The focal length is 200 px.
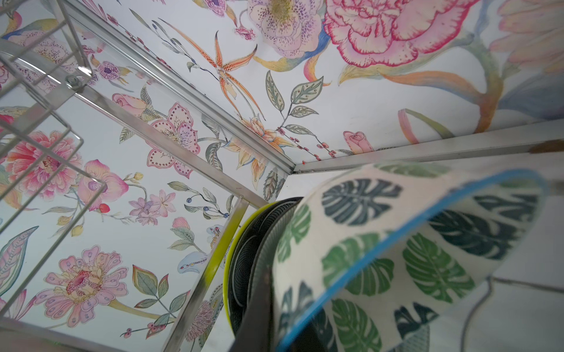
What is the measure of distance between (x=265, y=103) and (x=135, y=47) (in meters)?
0.346

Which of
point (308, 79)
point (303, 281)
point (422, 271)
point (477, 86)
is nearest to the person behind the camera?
point (303, 281)

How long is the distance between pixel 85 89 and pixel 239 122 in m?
0.380

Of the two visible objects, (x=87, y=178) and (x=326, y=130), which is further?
(x=87, y=178)

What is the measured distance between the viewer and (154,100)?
0.502 m

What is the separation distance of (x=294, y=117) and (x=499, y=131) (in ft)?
0.918

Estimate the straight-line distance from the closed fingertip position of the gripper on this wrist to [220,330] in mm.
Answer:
439

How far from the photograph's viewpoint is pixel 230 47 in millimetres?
325

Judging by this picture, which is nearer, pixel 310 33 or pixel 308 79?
pixel 310 33

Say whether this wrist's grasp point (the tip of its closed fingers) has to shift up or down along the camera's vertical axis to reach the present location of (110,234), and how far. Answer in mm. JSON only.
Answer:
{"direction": "down", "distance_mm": 96}

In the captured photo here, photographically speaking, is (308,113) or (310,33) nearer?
(310,33)

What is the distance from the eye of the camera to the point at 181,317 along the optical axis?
0.179 m

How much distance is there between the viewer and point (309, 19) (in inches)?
8.72

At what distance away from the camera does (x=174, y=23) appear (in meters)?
0.342

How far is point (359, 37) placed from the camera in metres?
0.210

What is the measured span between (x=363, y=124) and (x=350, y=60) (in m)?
0.106

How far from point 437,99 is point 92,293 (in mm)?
705

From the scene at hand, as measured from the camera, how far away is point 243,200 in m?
0.224

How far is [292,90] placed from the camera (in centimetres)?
33.4

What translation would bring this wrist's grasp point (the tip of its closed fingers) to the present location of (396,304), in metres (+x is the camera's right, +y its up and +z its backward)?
(0.076, -0.029, -0.027)

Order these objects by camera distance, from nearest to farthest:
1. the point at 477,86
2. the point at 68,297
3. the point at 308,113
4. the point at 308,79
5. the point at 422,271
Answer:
1. the point at 422,271
2. the point at 477,86
3. the point at 308,79
4. the point at 308,113
5. the point at 68,297

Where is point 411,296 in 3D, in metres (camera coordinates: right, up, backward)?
(0.084, -0.075, -0.121)

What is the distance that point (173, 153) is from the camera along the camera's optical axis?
199 mm

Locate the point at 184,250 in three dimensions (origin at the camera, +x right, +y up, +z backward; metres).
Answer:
(-0.234, -0.203, -0.510)

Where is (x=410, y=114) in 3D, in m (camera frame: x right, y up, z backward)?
(0.173, 0.063, -0.251)

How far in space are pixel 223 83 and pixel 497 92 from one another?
16.23 inches

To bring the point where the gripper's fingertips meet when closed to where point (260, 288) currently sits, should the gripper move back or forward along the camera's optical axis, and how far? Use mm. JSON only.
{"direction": "back", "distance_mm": 17}
